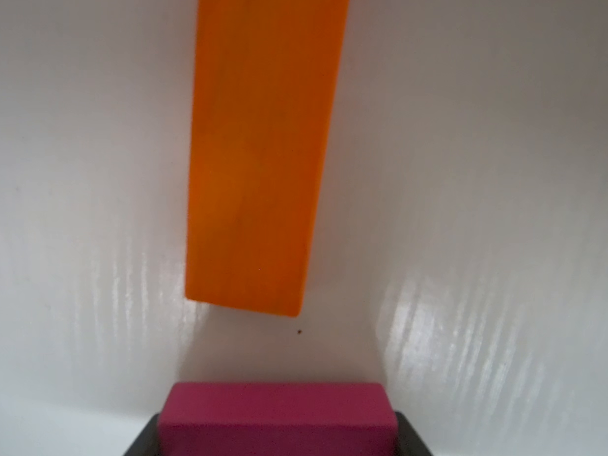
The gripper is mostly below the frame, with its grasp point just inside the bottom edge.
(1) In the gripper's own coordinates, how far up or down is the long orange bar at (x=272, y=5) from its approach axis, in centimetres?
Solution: Shift 9.9 centimetres up.
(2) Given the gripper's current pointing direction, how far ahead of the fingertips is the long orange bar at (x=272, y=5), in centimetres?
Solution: Roughly 1.8 centimetres ahead of the tips.
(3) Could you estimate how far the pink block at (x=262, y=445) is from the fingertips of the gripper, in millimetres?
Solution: It's 12 millimetres.
